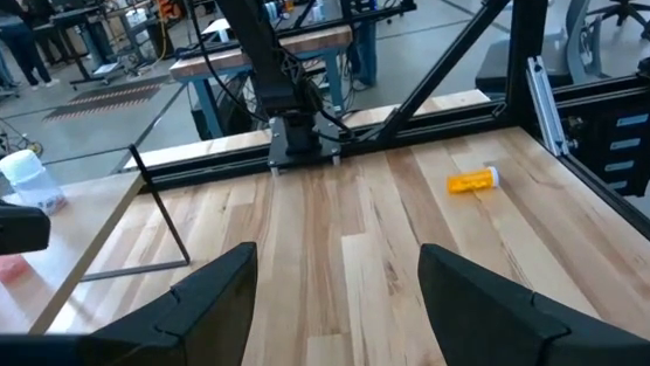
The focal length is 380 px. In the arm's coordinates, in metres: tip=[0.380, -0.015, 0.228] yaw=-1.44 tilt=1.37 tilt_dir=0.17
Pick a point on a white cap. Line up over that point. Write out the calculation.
White cap: pixel (19, 165)
Where the gripper would land: below the image
Gap right in the image ≈ -0.301 m
Gap up in the image ≈ 0.238 m
Image right, in the arm's axes = (cos(yaw), sin(yaw)) = (cos(-1.44), sin(-1.44)) = (0.130, -0.991)
Image up, in the arm's axes = (-sin(yaw), cos(yaw)) = (0.991, 0.130)
Move = gap right × image right + gap up × image up = -0.301 × (0.130, -0.991) + 0.238 × (0.991, 0.130) = (0.197, 0.329) m
Goal = tip + move = (0.380, -0.015) + (0.197, 0.329) = (0.577, 0.314) m
Distance to move = √(0.197² + 0.329²) = 0.383 m
Already lined up (within 0.02 m)? 0.383 ≥ 0.02, so no
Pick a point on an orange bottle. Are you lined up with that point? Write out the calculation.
Orange bottle: pixel (478, 180)
Where the gripper would land: below the image
Gap right in the image ≈ 0.171 m
Gap up in the image ≈ 0.354 m
Image right, in the arm's axes = (cos(yaw), sin(yaw)) = (cos(-1.44), sin(-1.44)) = (0.130, -0.991)
Image up, in the arm's axes = (-sin(yaw), cos(yaw)) = (0.991, 0.130)
Move = gap right × image right + gap up × image up = 0.171 × (0.130, -0.991) + 0.354 × (0.991, 0.130) = (0.373, -0.123) m
Goal = tip + move = (0.380, -0.015) + (0.373, -0.123) = (0.753, -0.138) m
Distance to move = √(0.373² + (-0.123)²) = 0.393 m
Lined up (within 0.02 m)? 0.393 ≥ 0.02, so no
